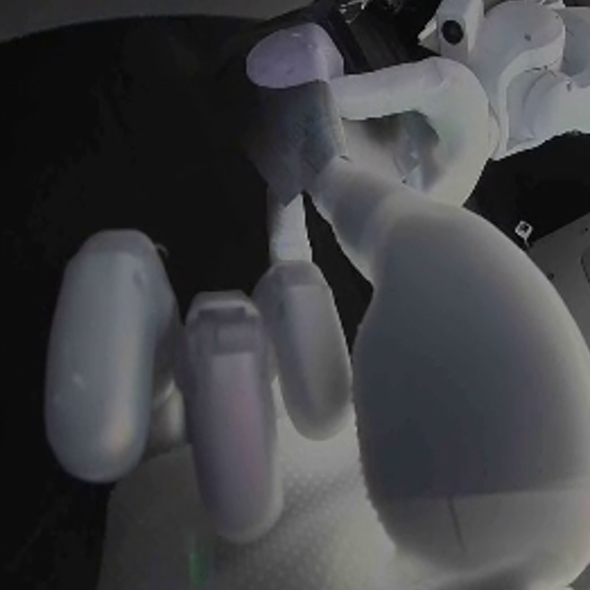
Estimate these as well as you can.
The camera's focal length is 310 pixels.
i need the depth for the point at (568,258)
193.2 cm
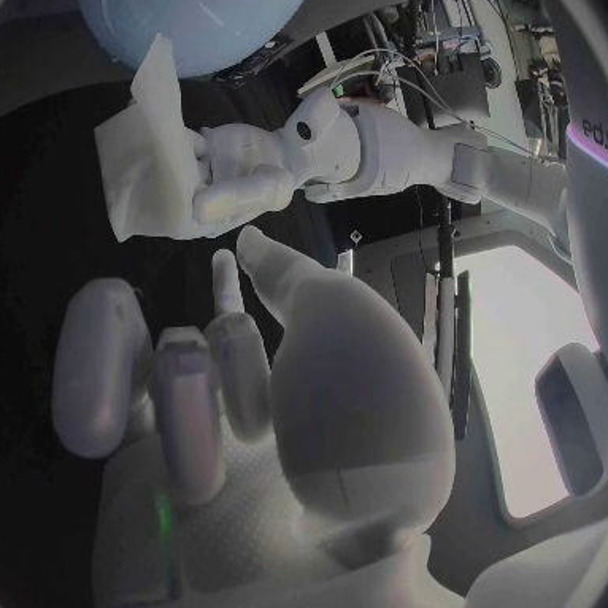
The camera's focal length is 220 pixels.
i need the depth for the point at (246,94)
127.2 cm
